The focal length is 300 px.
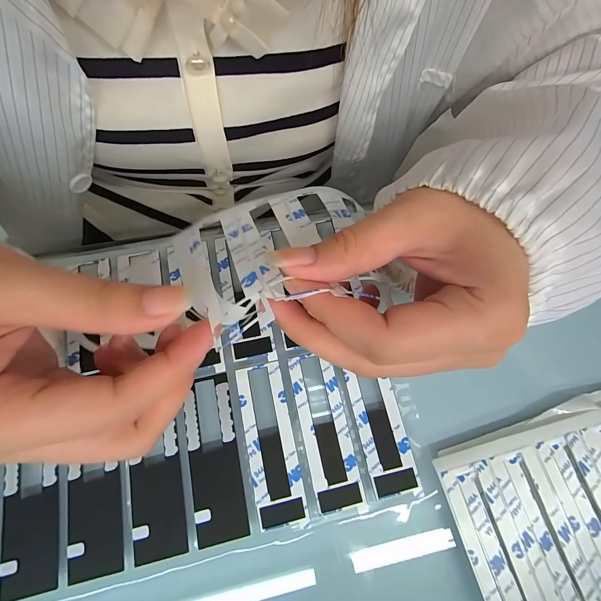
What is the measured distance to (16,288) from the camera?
94mm

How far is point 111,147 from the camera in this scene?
0.694 feet

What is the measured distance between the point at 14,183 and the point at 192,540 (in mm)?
274

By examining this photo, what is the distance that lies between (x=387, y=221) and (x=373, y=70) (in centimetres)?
14.6

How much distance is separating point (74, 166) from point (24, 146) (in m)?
0.030

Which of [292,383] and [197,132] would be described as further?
[197,132]

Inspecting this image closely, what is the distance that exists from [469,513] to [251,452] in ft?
0.403

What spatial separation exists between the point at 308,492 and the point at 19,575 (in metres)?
0.151

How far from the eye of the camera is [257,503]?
167 millimetres

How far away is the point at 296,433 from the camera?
7.03 inches

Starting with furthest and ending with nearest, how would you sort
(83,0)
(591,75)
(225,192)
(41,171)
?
(225,192), (41,171), (591,75), (83,0)

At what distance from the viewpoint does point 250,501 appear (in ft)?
0.549

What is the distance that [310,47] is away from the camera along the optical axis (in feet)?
0.612

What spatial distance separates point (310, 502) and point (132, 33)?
10.90 inches

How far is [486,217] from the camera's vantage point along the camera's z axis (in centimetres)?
11.1

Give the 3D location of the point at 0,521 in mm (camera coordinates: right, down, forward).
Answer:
(-158, 117, 160)

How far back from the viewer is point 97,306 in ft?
0.339

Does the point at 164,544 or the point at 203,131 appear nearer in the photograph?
the point at 203,131

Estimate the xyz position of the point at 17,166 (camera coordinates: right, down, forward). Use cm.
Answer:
(-19.9, -9.4, 21.4)

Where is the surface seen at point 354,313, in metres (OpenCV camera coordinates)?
(0.019, 0.005, 0.108)

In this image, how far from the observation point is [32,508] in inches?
6.40

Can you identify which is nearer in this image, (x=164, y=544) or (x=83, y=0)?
(x=83, y=0)

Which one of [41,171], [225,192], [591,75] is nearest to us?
[591,75]
